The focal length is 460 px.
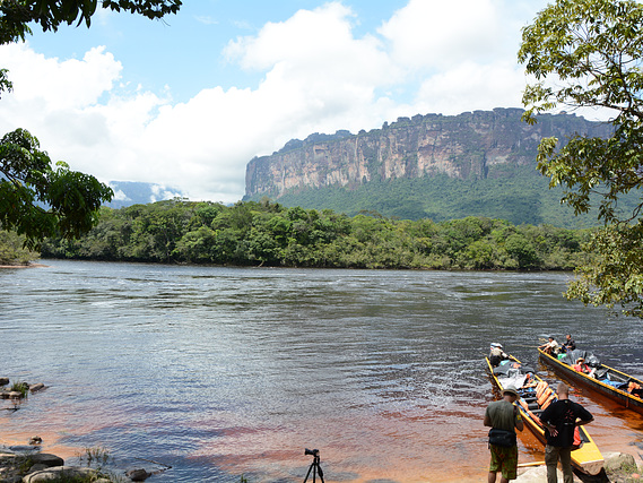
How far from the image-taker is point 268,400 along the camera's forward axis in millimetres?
15313

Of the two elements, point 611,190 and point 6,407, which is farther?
point 6,407

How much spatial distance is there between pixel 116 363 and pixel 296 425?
9929 millimetres

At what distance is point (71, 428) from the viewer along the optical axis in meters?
12.3

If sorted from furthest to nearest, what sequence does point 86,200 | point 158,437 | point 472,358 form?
point 472,358 > point 158,437 > point 86,200

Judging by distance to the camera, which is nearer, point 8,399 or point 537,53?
point 537,53

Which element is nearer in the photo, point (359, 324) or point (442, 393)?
point (442, 393)

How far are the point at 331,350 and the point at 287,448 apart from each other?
1115 centimetres

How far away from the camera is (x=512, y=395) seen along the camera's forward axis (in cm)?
832

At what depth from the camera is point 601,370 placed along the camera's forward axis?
17507mm

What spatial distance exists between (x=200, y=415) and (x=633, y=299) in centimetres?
1189

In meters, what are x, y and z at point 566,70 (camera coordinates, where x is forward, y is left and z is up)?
(9.77, -5.27, 3.66)

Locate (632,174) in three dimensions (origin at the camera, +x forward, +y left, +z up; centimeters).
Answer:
(922, -633, 136)

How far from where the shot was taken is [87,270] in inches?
2805

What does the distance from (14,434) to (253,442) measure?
5.85m

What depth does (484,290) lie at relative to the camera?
55608mm

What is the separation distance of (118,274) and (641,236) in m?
68.1

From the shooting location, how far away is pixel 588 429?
44.3 feet

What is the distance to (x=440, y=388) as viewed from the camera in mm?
16926

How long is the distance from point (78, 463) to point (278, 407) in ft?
19.9

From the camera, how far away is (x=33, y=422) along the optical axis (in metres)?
12.6

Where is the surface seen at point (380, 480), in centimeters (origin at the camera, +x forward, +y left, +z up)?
(994, -128, -516)

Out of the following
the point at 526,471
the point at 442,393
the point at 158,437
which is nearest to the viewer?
the point at 526,471
